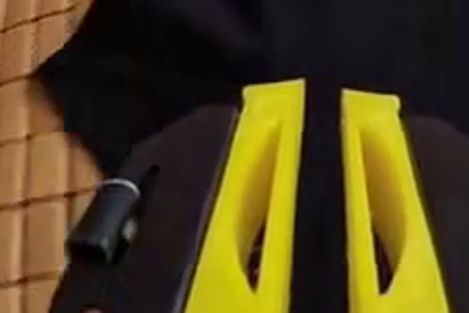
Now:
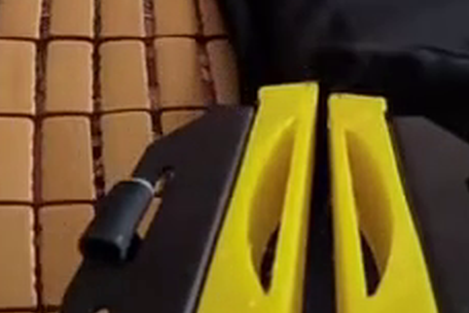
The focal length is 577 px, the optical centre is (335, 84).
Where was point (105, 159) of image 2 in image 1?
out of view
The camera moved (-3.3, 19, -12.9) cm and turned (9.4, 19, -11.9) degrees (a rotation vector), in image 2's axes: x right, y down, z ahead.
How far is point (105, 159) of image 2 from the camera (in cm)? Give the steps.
Same point in image 1: out of view, so can't triangulate
Depth: about 24.1 cm
